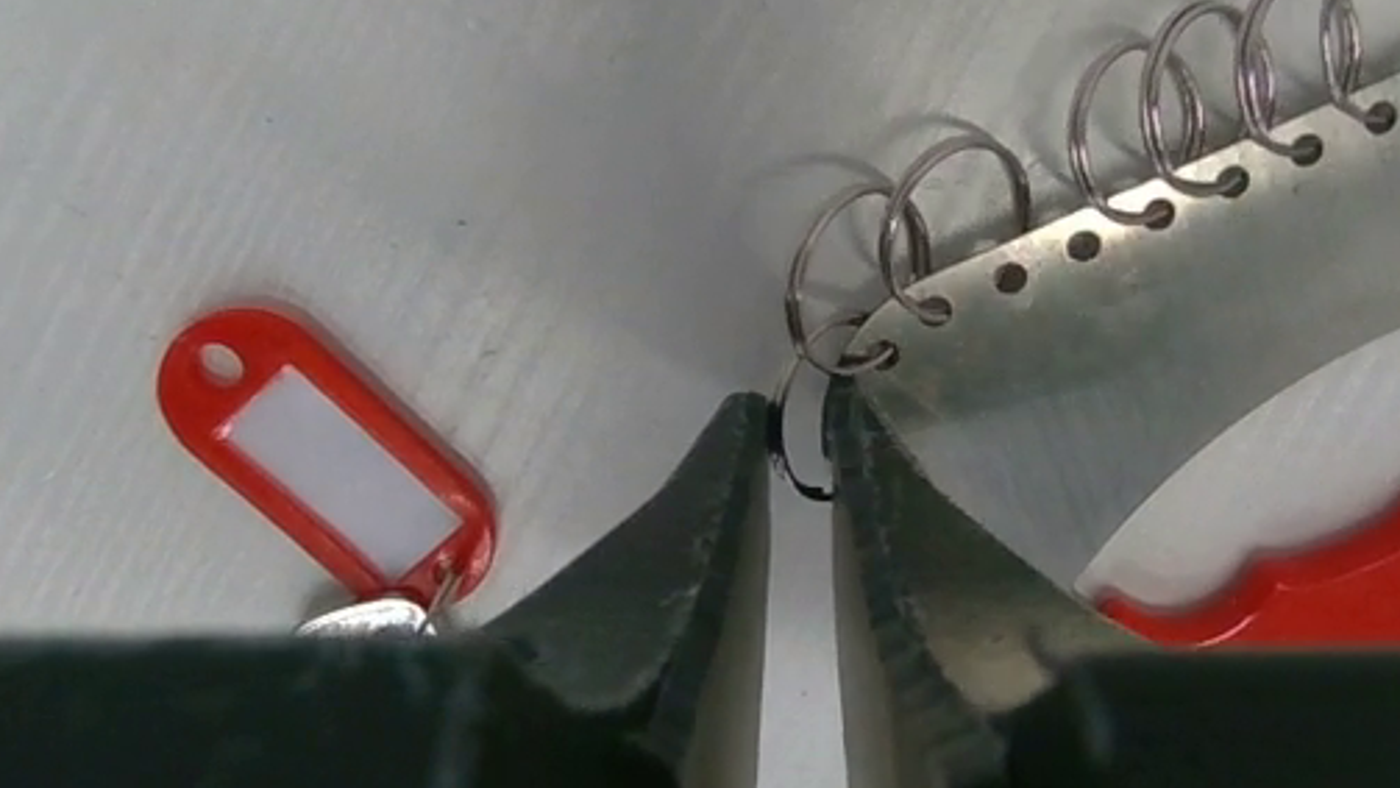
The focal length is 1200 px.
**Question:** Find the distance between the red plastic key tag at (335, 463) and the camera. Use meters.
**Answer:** Approximately 0.155 meters

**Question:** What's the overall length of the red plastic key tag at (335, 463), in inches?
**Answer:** Approximately 1.9 inches

